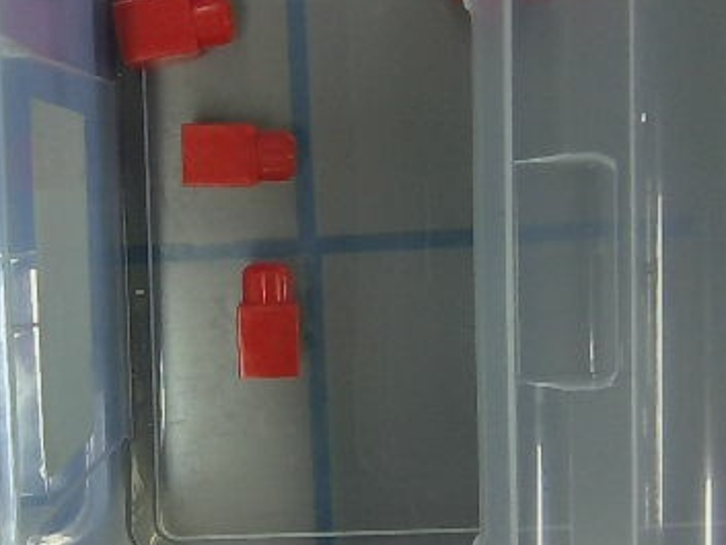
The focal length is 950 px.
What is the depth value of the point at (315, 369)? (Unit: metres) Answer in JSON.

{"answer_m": 0.518}

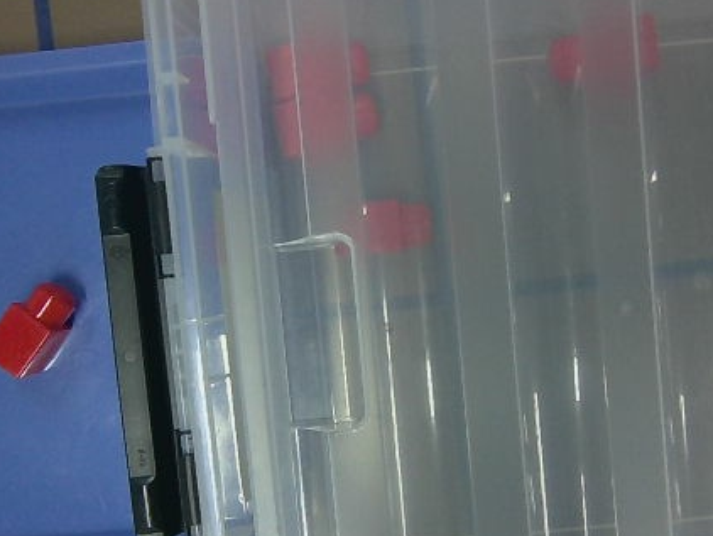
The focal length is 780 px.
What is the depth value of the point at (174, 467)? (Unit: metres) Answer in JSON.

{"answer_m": 0.358}

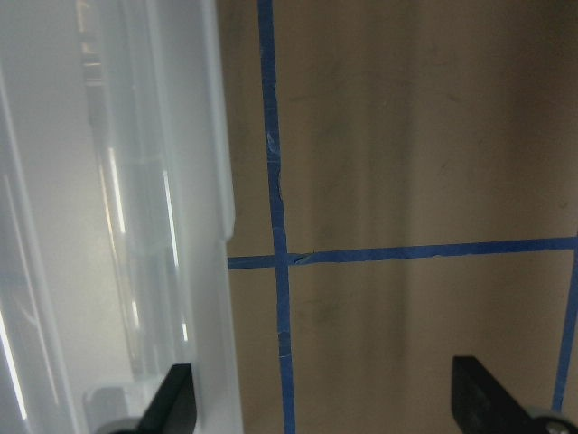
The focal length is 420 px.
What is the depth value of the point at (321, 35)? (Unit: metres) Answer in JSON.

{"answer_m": 0.284}

